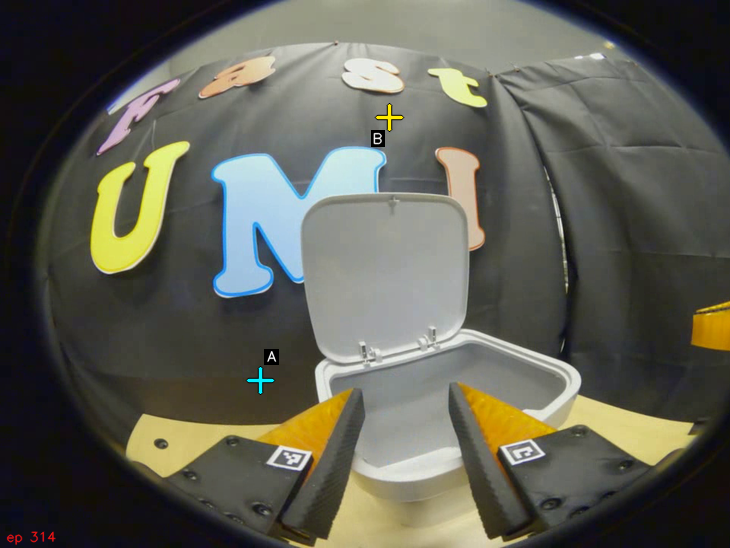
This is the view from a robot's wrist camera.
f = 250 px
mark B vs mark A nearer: mark A
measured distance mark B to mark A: 80.7 centimetres
